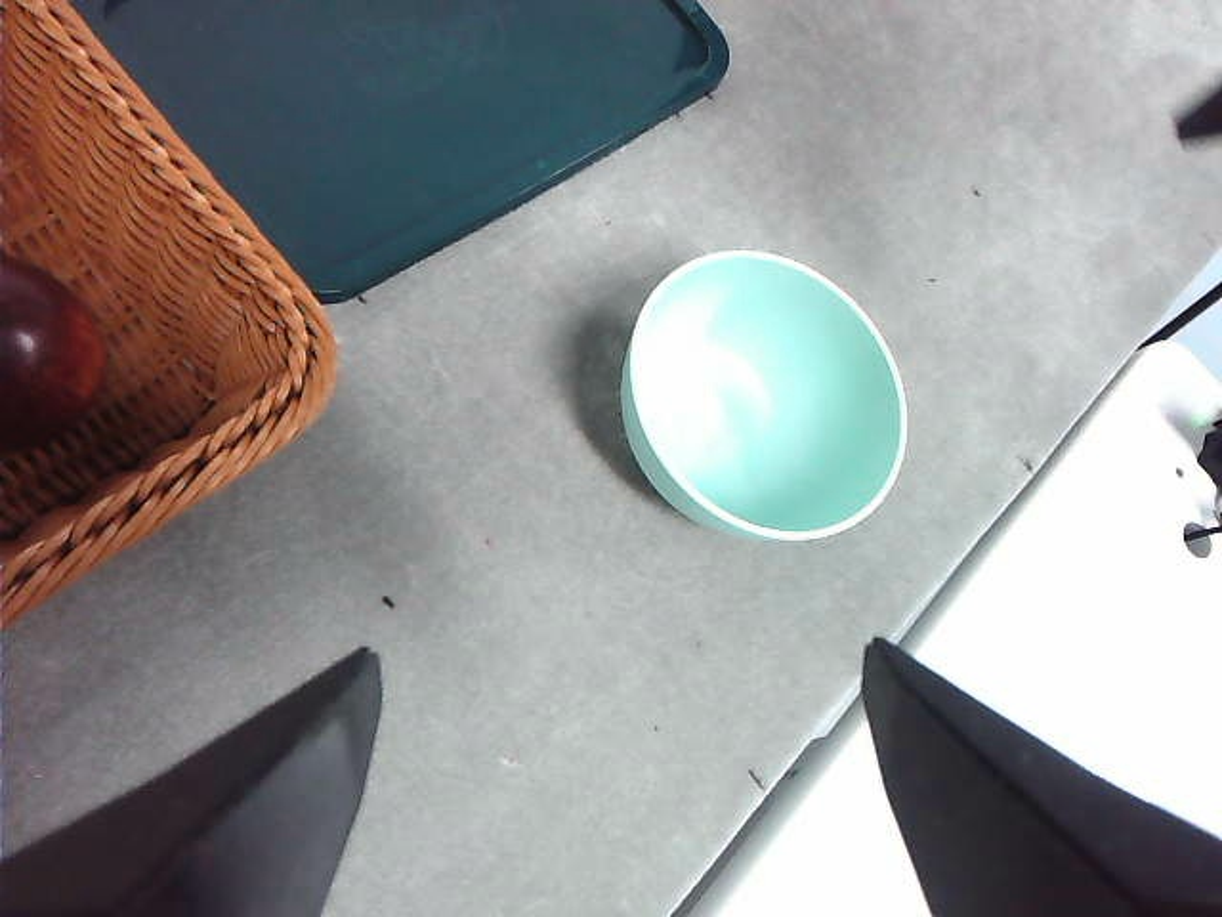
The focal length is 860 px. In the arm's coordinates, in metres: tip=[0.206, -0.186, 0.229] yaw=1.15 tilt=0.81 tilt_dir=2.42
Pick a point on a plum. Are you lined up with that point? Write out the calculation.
Plum: at (39, 352)
Going straight down, the gripper lands at: (460, 767)
Gap right in the picture ≈ -0.134 m
Gap up in the picture ≈ 0.106 m
Picture right, in the arm's axes = (cos(yaw), sin(yaw)) = (cos(1.15), sin(1.15)) = (0.408, 0.913)
Picture up, in the arm's axes = (-sin(yaw), cos(yaw)) = (-0.913, 0.408)
Move = gap right × picture right + gap up × picture up = -0.134 × (0.408, 0.913) + 0.106 × (-0.913, 0.408) = (-0.151, -0.079) m
Goal = tip + move = (0.206, -0.186) + (-0.151, -0.079) = (0.055, -0.265) m
Distance to move = √((-0.151)² + (-0.079)²) = 0.170 m
Lined up (within 0.02 m)? 0.170 ≥ 0.02, so no
